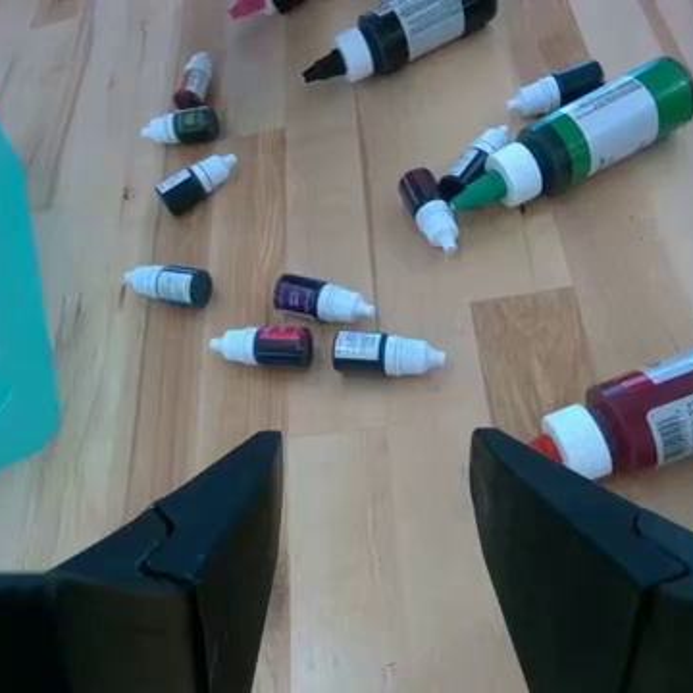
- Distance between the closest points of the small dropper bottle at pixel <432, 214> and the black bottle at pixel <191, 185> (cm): 10.2 centimetres
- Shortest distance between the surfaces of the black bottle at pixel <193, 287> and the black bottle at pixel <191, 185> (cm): 4.4 centimetres
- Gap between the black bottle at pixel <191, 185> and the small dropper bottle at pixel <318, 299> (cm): 9.0 centimetres
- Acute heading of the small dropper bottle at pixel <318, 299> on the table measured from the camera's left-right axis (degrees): 19 degrees
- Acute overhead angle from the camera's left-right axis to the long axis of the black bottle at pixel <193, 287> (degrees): 11 degrees
